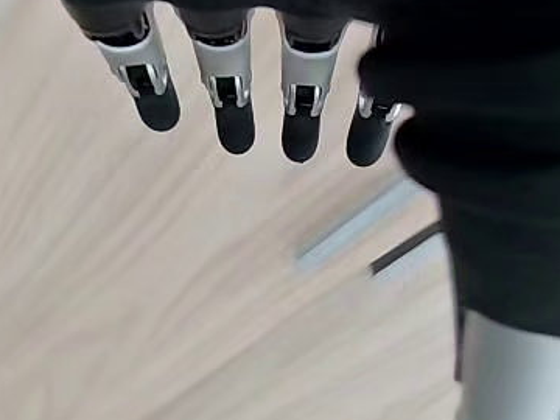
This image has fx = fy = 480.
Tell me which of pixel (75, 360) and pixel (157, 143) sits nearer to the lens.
pixel (157, 143)
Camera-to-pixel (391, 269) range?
316 mm
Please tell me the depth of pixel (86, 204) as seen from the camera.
312 mm
